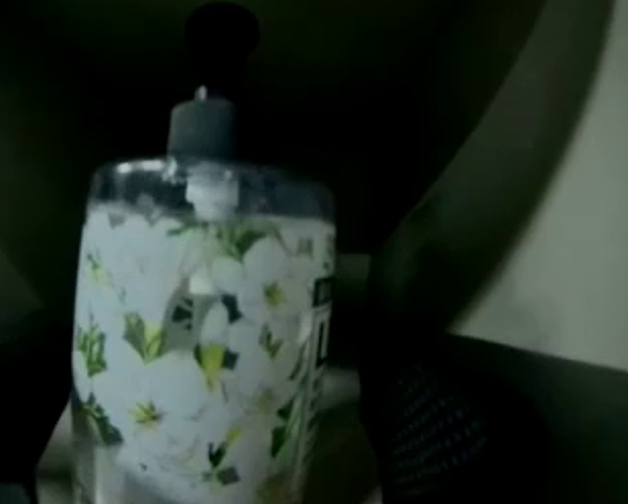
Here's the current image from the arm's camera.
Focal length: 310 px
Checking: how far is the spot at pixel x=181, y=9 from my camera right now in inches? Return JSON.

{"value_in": 4.9}

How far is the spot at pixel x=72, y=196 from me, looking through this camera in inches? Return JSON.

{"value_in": 7.3}

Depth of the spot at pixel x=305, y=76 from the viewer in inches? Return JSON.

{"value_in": 8.6}

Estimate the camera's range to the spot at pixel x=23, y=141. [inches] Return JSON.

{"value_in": 4.9}

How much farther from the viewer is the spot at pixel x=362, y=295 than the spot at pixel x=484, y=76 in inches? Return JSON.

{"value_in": 11.4}

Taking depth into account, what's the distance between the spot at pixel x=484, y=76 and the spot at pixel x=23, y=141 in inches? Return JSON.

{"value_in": 10.5}

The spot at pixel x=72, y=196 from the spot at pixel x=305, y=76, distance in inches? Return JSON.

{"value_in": 8.3}

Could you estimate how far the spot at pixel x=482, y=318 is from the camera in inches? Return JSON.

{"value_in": 6.1}

